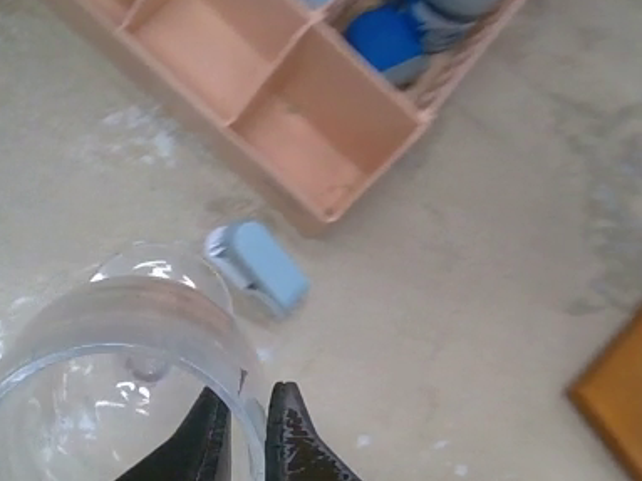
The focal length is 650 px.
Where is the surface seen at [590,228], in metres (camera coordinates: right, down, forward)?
(0.201, -0.008, 0.496)

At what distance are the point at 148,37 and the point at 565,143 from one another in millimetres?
314

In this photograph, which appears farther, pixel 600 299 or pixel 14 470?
pixel 600 299

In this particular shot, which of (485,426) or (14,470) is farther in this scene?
(485,426)

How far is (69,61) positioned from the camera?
15.65 inches

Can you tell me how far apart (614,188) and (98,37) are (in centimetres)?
38.6

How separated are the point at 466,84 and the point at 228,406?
411 mm

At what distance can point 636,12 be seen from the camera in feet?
1.84

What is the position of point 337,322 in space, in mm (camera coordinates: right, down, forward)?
(10, 53, 416)

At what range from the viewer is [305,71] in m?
0.39

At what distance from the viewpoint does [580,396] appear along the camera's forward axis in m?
0.44

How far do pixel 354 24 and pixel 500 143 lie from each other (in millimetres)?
138

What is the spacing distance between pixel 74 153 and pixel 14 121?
3.9 centimetres

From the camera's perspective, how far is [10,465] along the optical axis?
0.16m

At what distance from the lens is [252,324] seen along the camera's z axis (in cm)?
39.7

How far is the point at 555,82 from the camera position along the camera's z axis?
0.52 metres

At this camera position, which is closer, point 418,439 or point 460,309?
point 418,439

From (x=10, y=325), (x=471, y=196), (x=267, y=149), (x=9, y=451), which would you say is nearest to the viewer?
(x=9, y=451)

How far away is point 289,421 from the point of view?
0.11 meters

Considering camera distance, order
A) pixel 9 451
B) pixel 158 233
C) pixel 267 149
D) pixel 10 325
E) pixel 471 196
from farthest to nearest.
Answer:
1. pixel 471 196
2. pixel 267 149
3. pixel 158 233
4. pixel 10 325
5. pixel 9 451

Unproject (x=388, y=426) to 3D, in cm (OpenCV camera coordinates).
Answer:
(4.3, 11.9, 41.1)

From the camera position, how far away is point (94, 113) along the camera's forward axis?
15.57 inches

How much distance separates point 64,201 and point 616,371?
0.38 metres
